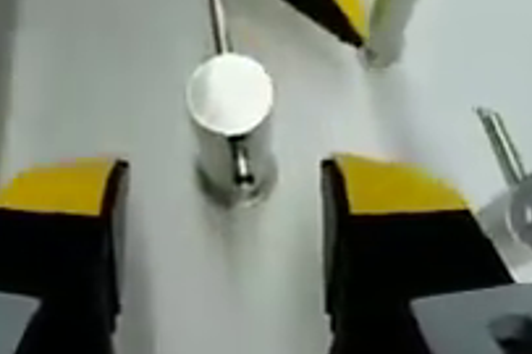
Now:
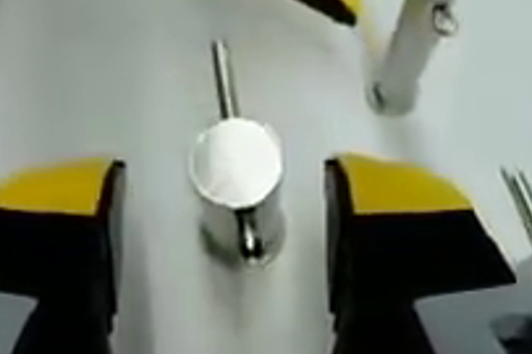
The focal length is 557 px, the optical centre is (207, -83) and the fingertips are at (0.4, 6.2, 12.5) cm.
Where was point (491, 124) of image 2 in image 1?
[474, 77]
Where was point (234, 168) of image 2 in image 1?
[228, 100]
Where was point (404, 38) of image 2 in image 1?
out of view
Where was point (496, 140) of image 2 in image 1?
[478, 90]
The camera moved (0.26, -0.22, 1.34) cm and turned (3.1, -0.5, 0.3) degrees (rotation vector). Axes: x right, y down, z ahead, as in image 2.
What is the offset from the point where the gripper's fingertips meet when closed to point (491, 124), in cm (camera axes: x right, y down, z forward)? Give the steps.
Match in image 1: (474, 77)
Lens distortion: too large to triangulate
Estimated depth ≈ 16.0 cm
Right of the camera ≈ 9.5 cm
Down from the camera ≈ 6.9 cm
Offset = (right, down, depth) - fingertips = (9.5, 6.9, 16.0) - (0.4, 6.2, 12.5) = (9.1, 0.7, 3.5) cm
Between the fingers? no
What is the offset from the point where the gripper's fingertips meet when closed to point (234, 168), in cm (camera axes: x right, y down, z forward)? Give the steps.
Match in image 1: (228, 100)
Lens distortion: too large to triangulate
Estimated depth ≈ 9.9 cm
Right of the camera ≈ 0.5 cm
Down from the camera ≈ 4.8 cm
Offset = (right, down, depth) - fingertips = (0.5, 4.8, 9.9) - (0.4, 6.2, 12.5) = (0.1, -1.4, -2.6) cm
Between the fingers? maybe
